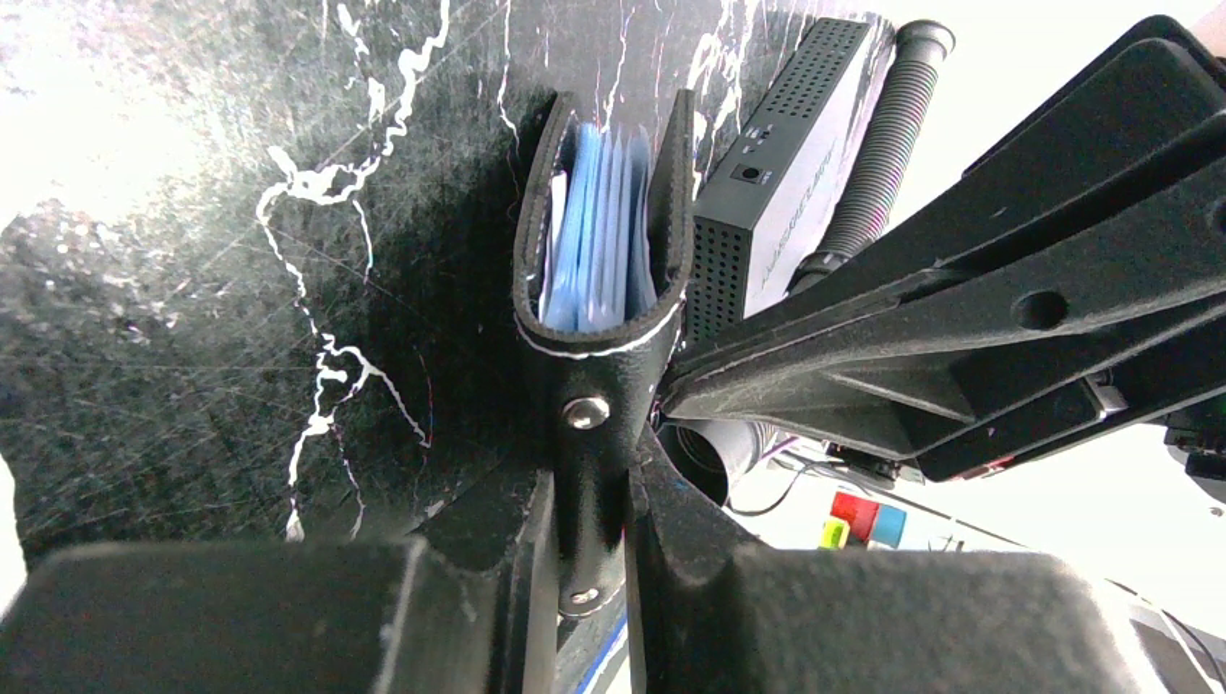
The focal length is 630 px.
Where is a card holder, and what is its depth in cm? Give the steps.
Pixel: (593, 372)
Endpoints: (524, 350), (671, 353)
Size in the image = √((671 − 524)² + (353 − 350)²) = 147 px
Actual size ≈ 2.2 cm
Depth = focal length × actual size ÷ size in the image = 630 × 2.2 ÷ 147 = 9.4 cm
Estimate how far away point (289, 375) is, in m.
0.092
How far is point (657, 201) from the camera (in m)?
0.111
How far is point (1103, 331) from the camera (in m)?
0.134
